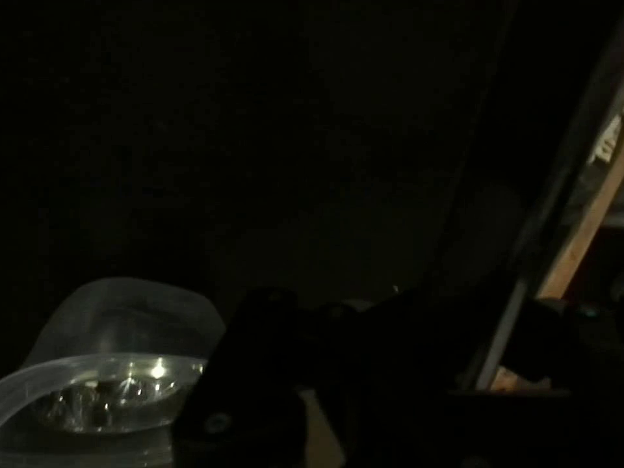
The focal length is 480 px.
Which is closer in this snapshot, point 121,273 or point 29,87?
point 29,87

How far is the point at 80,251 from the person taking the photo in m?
0.31

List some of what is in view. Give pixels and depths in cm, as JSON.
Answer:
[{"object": "wooden spoon", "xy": [613, 169], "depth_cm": 23.1}]

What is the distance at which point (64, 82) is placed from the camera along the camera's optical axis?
0.22 m

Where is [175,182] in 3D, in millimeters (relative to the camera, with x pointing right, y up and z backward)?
(-76, 29, -276)

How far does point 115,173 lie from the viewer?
0.27 metres

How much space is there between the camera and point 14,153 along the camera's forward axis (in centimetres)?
24.7

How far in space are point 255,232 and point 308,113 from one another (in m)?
0.10

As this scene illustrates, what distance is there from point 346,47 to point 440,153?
0.10 m

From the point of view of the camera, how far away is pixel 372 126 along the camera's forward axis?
0.868ft

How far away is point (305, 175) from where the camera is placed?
0.29 metres

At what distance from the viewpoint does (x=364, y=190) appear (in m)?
0.30

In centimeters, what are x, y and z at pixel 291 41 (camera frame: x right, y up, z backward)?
(-0.9, 8.8, -22.1)

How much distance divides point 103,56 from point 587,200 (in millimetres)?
245

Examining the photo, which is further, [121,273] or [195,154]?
[121,273]

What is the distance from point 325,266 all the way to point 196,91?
17.2 centimetres

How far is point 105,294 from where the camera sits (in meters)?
0.33

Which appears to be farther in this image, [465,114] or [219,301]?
[219,301]
